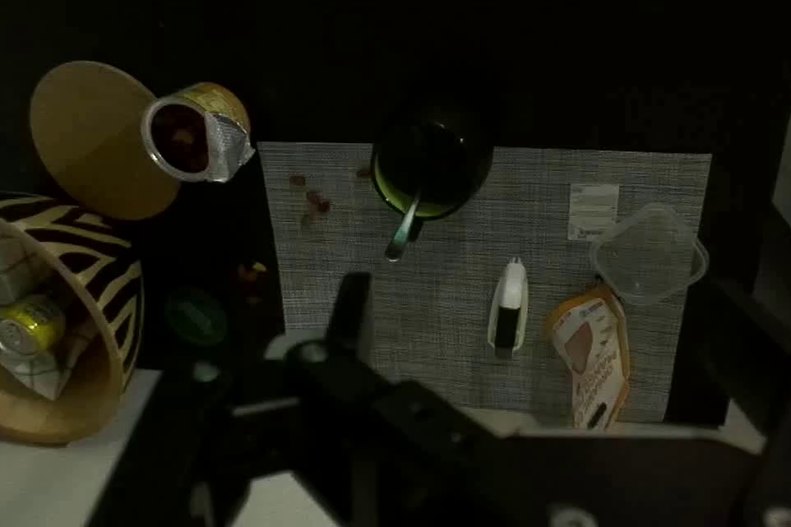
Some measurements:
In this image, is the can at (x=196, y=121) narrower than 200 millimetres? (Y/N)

Y

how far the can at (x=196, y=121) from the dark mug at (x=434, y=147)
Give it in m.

Estimated: 0.264 metres.

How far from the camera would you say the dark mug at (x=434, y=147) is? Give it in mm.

It's 497 millimetres away.

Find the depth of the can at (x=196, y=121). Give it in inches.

Its depth is about 23.9 inches.

